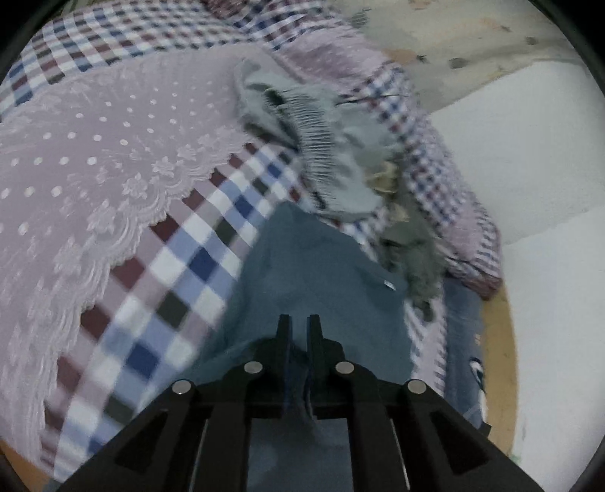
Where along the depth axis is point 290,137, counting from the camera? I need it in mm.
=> 354 millimetres
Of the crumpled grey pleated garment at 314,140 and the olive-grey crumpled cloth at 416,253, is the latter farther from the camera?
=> yes
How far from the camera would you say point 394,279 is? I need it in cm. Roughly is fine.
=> 41 centimetres
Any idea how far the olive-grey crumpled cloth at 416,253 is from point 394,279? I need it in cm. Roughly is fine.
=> 10 centimetres
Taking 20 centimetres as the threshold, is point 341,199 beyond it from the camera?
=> yes
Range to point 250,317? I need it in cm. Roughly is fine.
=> 21 centimetres
